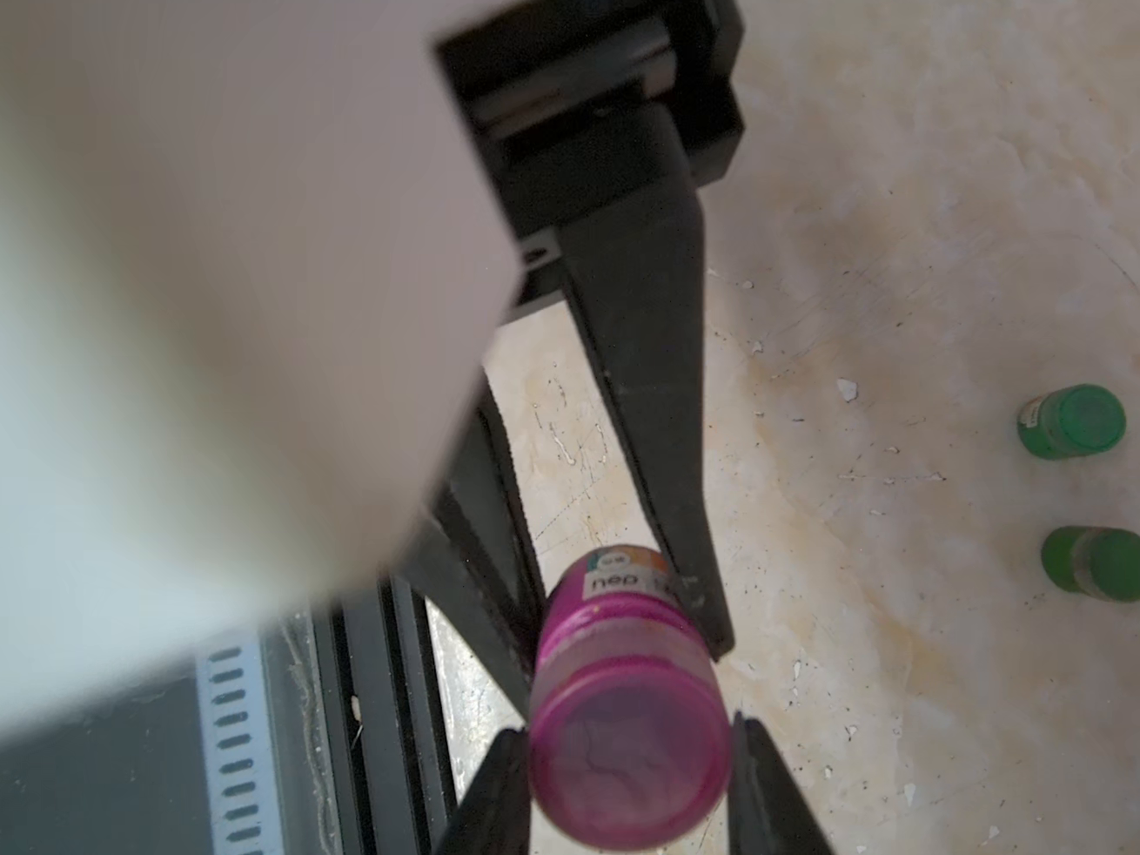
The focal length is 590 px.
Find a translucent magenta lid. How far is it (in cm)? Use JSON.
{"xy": [628, 760], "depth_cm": 9.1}
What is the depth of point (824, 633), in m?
0.315
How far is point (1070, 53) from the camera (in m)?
0.358
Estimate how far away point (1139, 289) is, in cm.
33.4
